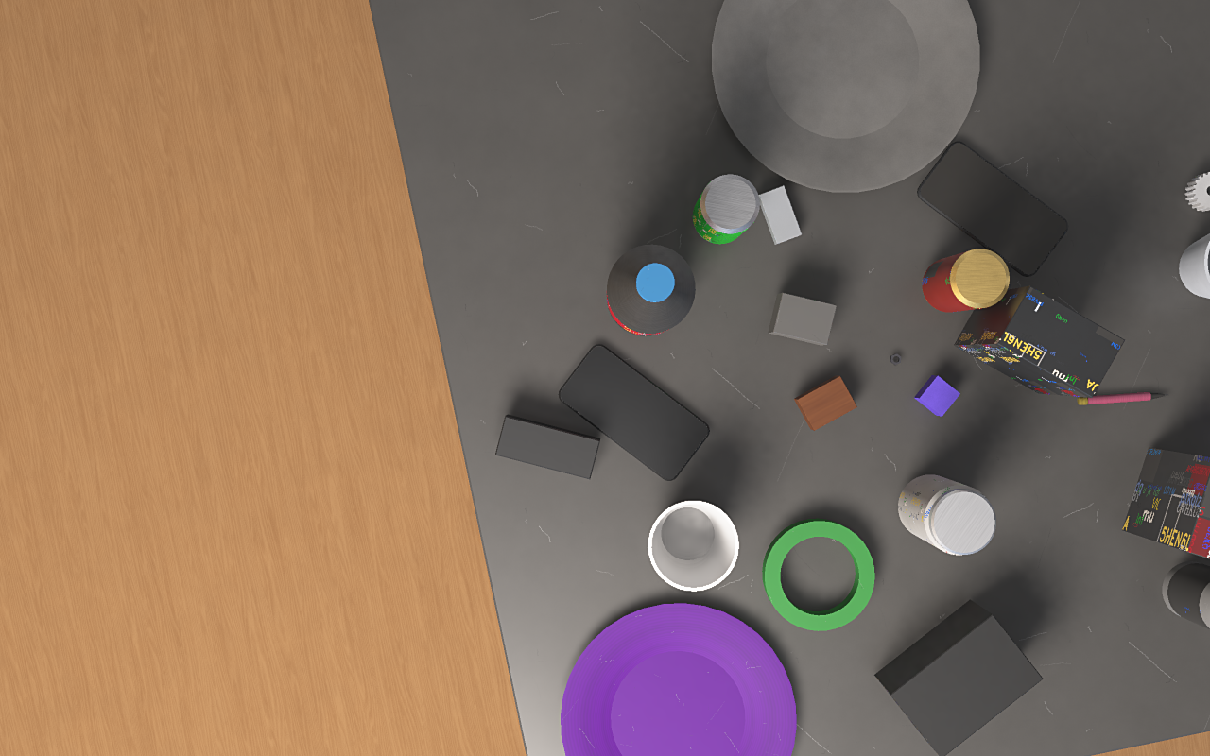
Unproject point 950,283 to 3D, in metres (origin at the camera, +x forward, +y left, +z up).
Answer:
(1.418, -0.308, 0.084)

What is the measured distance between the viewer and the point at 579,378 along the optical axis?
1.540m

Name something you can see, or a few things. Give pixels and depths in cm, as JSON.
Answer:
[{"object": "block", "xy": [547, 446], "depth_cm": 150.8}, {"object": "phone", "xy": [993, 209], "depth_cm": 153.8}]

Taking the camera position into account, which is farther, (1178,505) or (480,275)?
(480,275)

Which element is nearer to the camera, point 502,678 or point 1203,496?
point 1203,496

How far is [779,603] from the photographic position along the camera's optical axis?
152.7cm

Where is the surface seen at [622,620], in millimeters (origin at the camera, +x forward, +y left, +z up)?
(1535, -17, -234)

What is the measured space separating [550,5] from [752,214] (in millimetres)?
313

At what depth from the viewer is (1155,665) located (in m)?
1.552

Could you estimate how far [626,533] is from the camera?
5.087 feet

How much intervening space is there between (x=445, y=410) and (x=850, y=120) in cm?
102.0

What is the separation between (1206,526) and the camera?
1.378 meters

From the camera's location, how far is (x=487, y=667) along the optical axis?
2.397 m

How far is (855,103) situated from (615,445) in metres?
0.405

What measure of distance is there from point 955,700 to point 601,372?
0.450 metres

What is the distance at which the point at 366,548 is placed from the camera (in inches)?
94.28

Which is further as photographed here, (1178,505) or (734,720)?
(734,720)

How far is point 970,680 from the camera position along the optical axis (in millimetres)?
1460
